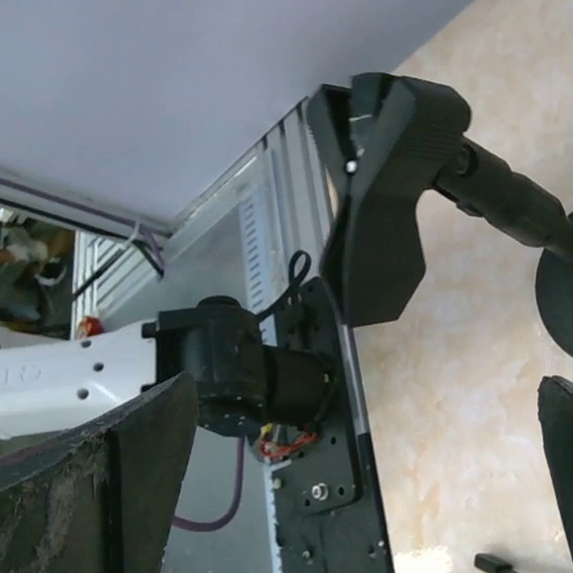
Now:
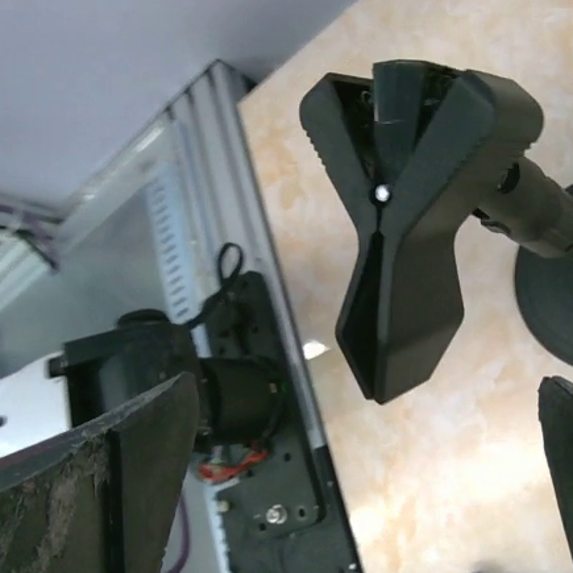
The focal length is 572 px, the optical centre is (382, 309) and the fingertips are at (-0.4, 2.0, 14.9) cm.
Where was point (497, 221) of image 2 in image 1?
[469, 205]
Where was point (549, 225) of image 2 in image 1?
[521, 213]
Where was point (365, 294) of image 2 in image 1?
[337, 245]
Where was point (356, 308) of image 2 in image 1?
[329, 256]
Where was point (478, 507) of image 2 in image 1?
[494, 494]
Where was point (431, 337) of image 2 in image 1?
[392, 287]
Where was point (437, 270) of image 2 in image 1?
[397, 231]
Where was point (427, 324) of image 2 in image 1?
[387, 274]
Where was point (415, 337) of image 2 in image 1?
[375, 283]
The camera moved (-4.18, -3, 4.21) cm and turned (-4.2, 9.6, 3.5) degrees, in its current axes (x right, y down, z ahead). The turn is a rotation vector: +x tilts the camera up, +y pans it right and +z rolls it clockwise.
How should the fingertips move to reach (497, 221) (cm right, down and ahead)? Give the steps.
In image 1: (469, 205)
Lens distortion: small
Corrected for the turn = (469, 205) rotated by (4.2, -9.6, -3.5) degrees = (365, 160)
Shift in x = 365 - 497 = -132 px
Pixels from centre = 365 - 382 = -17 px
Depth = (focal length * move right - pixels from centre * move ahead) / shift = (572 * (-4.18) - (-17) * 4.21) / (-132) = (-2390.96 - (-71.57)) / (-132) = -2319.39 / (-132) = 17.6 cm
Right of the camera = (x - centre x) * depth / focal length = (497 - 382) * 17.6 / 572 = 3.5 cm
Down from the camera = (y - centre y) * depth / focal length = (221 - 309) * 17.6 / 572 = -2.7 cm
Offset = (right, down, depth) - fingertips = (3.5, -2.7, 17.6) - (-0.4, 2.0, 14.9) = (3.9, -4.7, 2.7) cm
Between the fingers? no
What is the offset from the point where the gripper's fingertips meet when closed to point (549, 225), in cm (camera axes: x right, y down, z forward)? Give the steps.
In image 1: (521, 213)
Lens distortion: small
Corrected for the turn = (521, 213) rotated by (4.2, -9.6, -3.5) degrees = (417, 167)
Shift in x = 417 - 549 = -132 px
Pixels from centre = 417 - 382 = 35 px
Depth = (focal length * move right - pixels from centre * move ahead) / shift = (572 * (-4.18) - 35 * 4.21) / (-132) = (-2390.96 - 147.35) / (-132) = -2538.31 / (-132) = 19.2 cm
Right of the camera = (x - centre x) * depth / focal length = (549 - 382) * 19.2 / 572 = 5.6 cm
Down from the camera = (y - centre y) * depth / focal length = (225 - 309) * 19.2 / 572 = -2.8 cm
Offset = (right, down, depth) - fingertips = (5.6, -2.8, 19.2) - (-0.4, 2.0, 14.9) = (6.0, -4.8, 4.3) cm
Between the fingers? no
